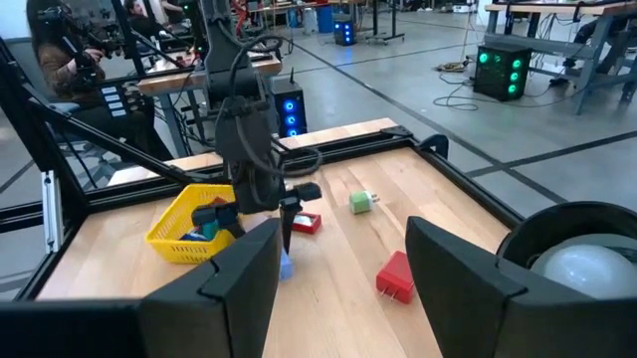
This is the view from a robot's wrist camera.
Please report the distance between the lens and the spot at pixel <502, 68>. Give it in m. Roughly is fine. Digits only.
3.1
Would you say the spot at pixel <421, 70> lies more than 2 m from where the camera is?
Yes
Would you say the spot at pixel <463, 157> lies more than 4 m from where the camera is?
No
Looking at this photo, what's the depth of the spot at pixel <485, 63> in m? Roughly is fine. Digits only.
3.3
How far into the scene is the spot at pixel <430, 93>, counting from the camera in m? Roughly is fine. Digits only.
3.6
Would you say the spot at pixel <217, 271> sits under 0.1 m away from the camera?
Yes
